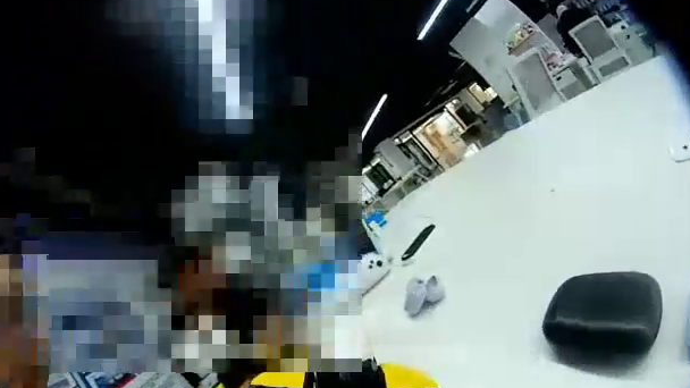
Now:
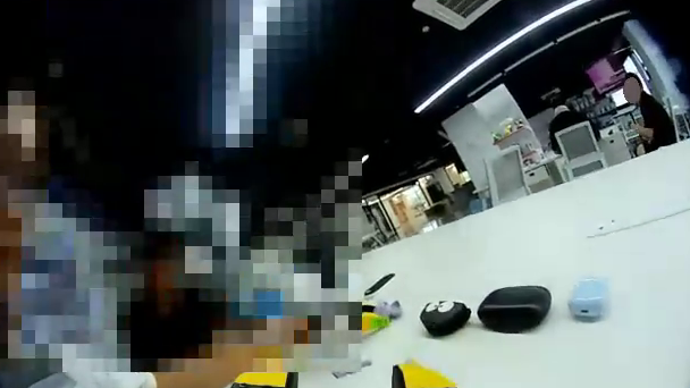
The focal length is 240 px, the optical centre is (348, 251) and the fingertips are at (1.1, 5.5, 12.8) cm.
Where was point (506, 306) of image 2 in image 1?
[594, 328]
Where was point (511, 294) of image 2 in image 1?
[601, 294]
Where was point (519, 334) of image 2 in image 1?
[609, 370]
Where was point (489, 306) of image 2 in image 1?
[565, 321]
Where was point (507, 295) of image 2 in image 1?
[595, 296]
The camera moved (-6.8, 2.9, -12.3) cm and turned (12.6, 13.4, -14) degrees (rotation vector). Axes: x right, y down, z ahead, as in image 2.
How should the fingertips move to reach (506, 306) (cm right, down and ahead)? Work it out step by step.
Same point in image 1: (594, 328)
Lens distortion: too large to triangulate
Depth ≈ 20.8 cm
Right of the camera ≈ 16.7 cm
Down from the camera ≈ 5.8 cm
From the fingertips = (right, down, depth) - fingertips = (16.7, 5.8, 20.8) - (1.1, 5.5, 12.8) = (15.6, 0.3, 8.0) cm
Between the fingers? no
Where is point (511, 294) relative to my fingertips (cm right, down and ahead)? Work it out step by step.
Same point in image 1: (601, 294)
Lens distortion: too large to triangulate
Depth ≈ 22.1 cm
Right of the camera ≈ 18.3 cm
Down from the camera ≈ 4.8 cm
From the fingertips = (right, down, depth) - fingertips = (18.3, 4.8, 22.1) - (1.1, 5.5, 12.8) = (17.2, -0.7, 9.3) cm
Between the fingers? no
